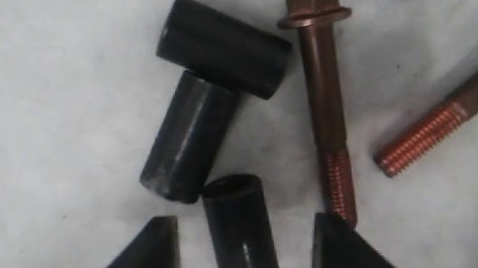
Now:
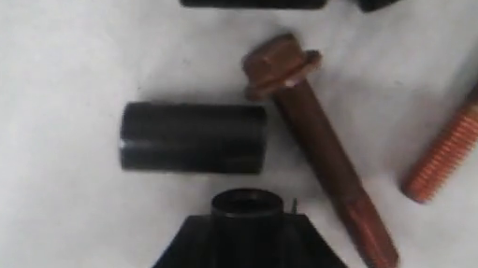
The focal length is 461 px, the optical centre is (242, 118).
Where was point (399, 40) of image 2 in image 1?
[409, 30]
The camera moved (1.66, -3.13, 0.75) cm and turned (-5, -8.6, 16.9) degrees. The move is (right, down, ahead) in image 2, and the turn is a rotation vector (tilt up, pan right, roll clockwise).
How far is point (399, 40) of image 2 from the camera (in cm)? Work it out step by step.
In image 1: (409, 30)
Lens distortion: small
With the camera's turn undone = (409, 30) rotated by (5, 8.6, -16.9) degrees = (454, -79)
Disparity in y = -79 - 40 = -119 px
Pixels from centre = -79 - 118 = -197 px
Depth = (focal length · move down - pixels from centre · move ahead) / disparity = (461 · (-3.13) - (-197) · 0.75) / (-119) = (-1442.93 - (-147.75)) / (-119) = -1295.18 / (-119) = 10.9 cm
